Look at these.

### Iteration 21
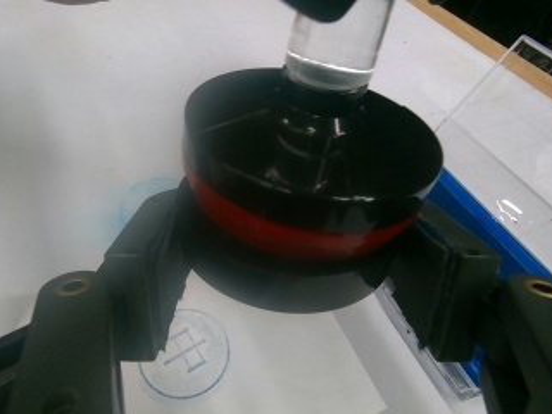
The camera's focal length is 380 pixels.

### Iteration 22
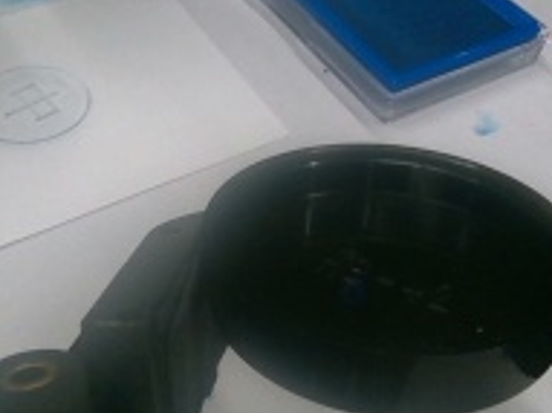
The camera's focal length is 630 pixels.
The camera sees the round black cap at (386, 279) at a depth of 9 centimeters.
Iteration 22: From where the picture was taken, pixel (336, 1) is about 26 centimeters away.
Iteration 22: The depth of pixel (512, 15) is 26 centimeters.
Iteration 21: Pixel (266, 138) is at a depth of 7 centimeters.
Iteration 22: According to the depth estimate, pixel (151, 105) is 23 centimeters from the camera.
